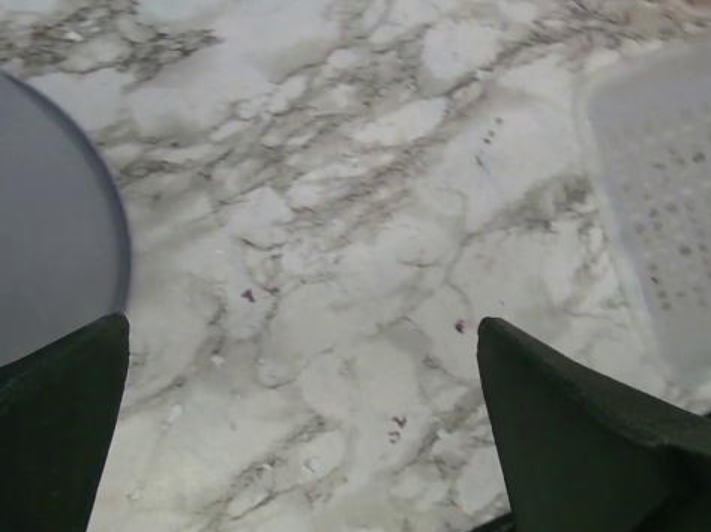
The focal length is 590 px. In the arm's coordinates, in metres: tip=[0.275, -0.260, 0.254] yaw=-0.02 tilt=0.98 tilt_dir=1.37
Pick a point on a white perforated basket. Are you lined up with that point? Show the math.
White perforated basket: pixel (695, 128)
Where the gripper would land if lowered vertically: (219, 316)
Offset right in the picture ≈ 0.306 m
Offset up in the picture ≈ 0.125 m
Picture right, in the arm's axes = (cos(yaw), sin(yaw)) = (cos(-0.02), sin(-0.02)) = (1.000, -0.020)
Picture up, in the arm's axes = (-sin(yaw), cos(yaw)) = (0.020, 1.000)
Move = offset right · picture right + offset up · picture up = 0.306 · (1.000, -0.020) + 0.125 · (0.020, 1.000) = (0.308, 0.119) m
Goal = tip + move = (0.275, -0.260) + (0.308, 0.119) = (0.583, -0.141) m
Distance to move = √(0.308² + 0.119²) = 0.330 m
Lined up (within 0.02 m)? 0.330 ≥ 0.02, so no
